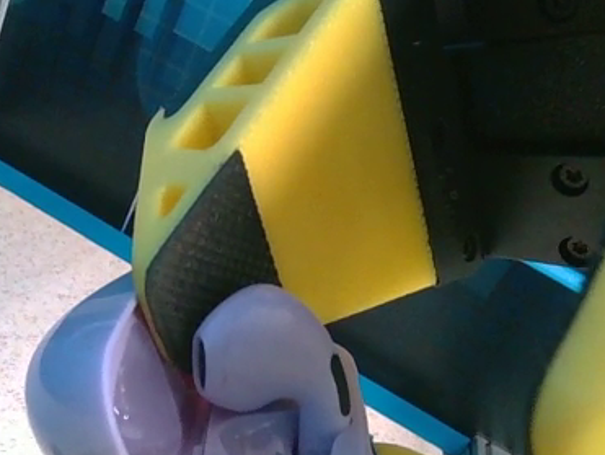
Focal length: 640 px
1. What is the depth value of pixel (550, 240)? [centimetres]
The depth is 12.8 centimetres.
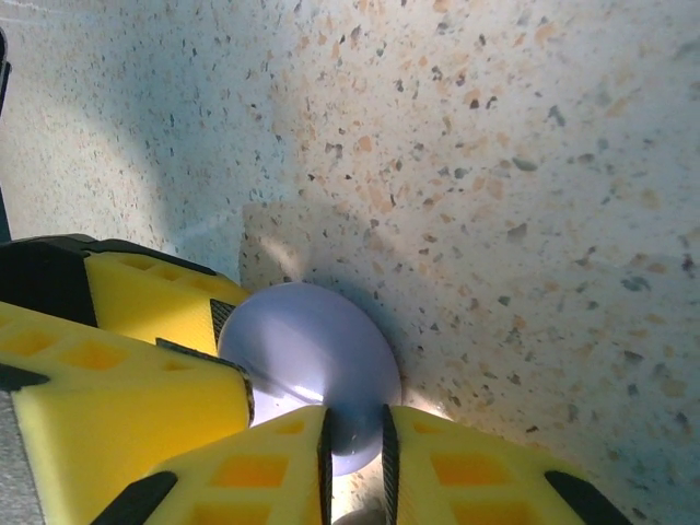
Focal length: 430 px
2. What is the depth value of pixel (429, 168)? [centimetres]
The depth is 8.5 centimetres.
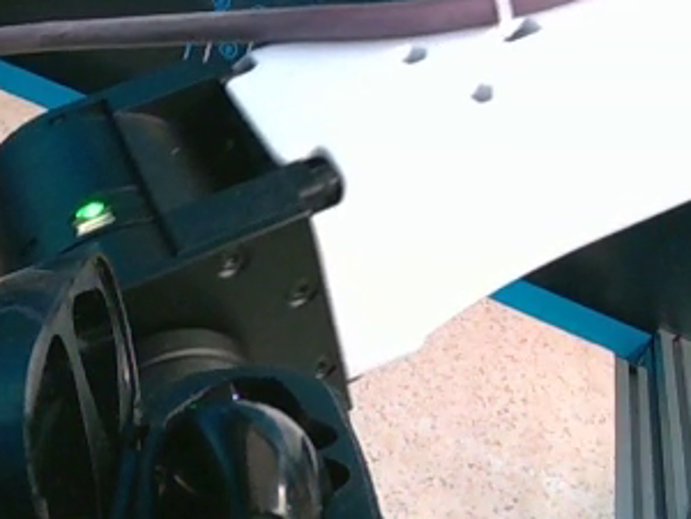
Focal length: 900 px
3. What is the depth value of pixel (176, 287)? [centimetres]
The depth is 15.3 centimetres.
